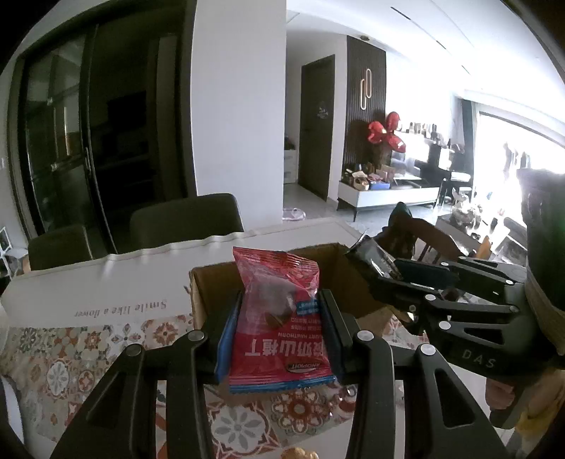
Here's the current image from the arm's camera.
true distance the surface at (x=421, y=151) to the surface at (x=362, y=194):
5.6 feet
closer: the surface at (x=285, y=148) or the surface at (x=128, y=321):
the surface at (x=128, y=321)
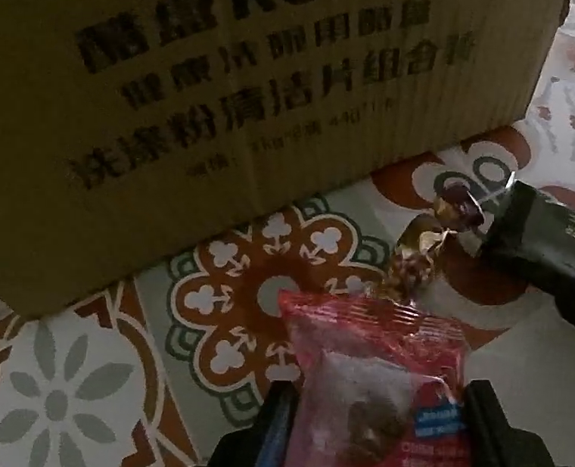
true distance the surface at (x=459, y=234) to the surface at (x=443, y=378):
0.2 feet
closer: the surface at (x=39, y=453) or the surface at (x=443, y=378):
the surface at (x=443, y=378)
